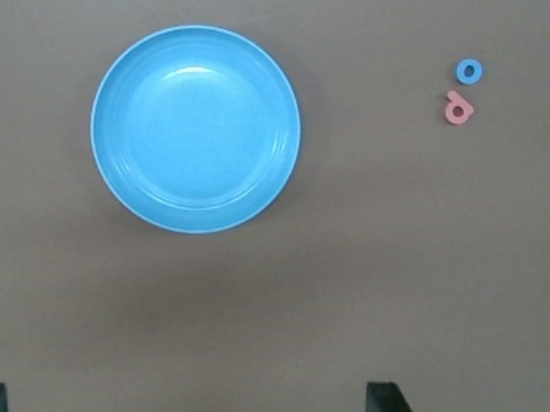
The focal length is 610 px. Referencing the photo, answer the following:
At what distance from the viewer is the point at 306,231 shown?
62.5cm

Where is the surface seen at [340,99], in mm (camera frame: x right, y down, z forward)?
(63, -105, 596)

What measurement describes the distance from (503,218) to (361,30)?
24.4cm

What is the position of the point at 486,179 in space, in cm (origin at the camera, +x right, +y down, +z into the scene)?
(21.3, -2.8, 63.3)

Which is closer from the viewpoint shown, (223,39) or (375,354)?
(223,39)

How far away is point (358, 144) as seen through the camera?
2.000 ft

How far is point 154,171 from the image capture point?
586 mm

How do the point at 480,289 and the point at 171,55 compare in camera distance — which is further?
the point at 480,289

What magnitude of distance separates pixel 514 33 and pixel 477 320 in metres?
0.298

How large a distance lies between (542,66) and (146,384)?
0.518 metres

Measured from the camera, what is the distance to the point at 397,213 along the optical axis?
63.1 cm

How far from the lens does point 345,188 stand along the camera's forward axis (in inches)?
24.37

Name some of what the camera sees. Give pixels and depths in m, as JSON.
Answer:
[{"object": "blue plate", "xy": [196, 129], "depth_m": 0.582}]

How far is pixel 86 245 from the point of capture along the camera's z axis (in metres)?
0.604

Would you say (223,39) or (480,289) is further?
(480,289)

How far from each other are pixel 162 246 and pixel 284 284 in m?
0.132

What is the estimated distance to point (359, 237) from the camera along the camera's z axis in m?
0.633

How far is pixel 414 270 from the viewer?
25.52 inches
